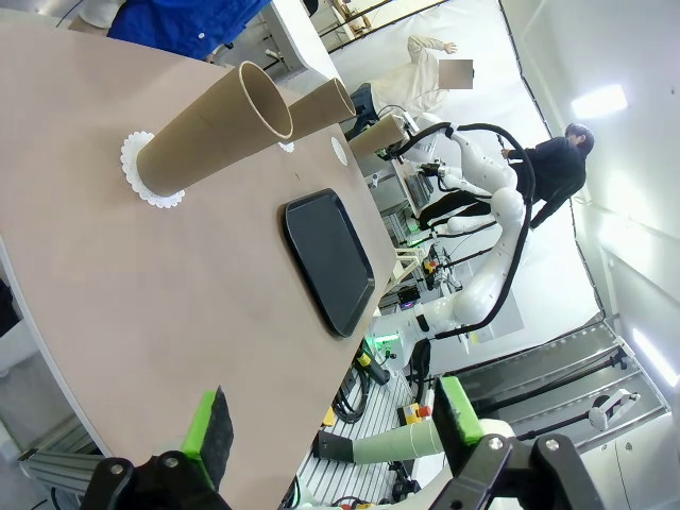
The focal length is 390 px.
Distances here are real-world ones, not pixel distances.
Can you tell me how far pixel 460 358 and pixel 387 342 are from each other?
275.1cm

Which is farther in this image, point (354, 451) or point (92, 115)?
point (354, 451)

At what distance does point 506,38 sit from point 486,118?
77.0 cm

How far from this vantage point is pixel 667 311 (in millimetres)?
2505

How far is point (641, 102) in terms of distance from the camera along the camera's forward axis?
198.4cm

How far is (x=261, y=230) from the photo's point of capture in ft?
1.89

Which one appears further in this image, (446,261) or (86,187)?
(446,261)

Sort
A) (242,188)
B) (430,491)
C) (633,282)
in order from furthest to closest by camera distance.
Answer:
1. (633,282)
2. (242,188)
3. (430,491)

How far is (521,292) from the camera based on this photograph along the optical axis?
11.322 feet

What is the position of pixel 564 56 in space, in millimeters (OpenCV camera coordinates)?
(2090, -1865, 2766)

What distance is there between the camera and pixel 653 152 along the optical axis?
2091mm

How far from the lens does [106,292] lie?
0.955 feet

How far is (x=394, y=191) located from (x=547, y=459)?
3.03m

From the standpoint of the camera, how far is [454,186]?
8.311ft

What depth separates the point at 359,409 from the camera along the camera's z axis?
965mm

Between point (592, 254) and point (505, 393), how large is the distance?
1.94 metres

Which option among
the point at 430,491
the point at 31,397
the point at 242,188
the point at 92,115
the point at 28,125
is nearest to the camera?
the point at 28,125

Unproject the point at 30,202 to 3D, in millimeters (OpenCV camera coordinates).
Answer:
(-250, -46, 239)

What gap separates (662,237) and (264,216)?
3277mm

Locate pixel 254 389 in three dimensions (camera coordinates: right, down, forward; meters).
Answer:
(-0.098, 0.152, 0.427)

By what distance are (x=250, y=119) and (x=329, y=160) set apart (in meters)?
0.72

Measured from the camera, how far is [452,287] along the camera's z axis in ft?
9.46
